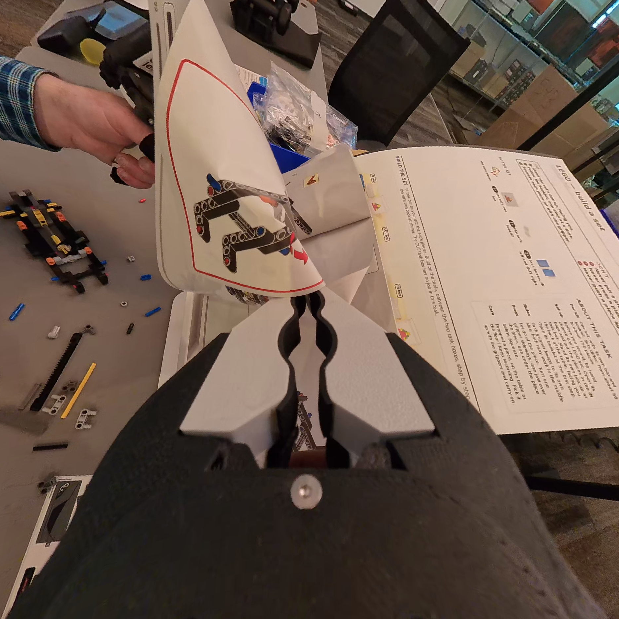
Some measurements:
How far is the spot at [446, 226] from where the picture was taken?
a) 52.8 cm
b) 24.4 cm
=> b)
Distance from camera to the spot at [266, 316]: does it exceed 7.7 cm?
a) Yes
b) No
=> a)
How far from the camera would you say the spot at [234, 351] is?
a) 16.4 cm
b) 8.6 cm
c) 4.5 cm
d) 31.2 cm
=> b)
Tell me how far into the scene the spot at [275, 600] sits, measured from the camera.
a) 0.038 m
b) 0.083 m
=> a)
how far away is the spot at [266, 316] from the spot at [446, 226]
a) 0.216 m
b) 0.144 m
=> a)
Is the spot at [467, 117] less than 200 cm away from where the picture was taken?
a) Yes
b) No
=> b)
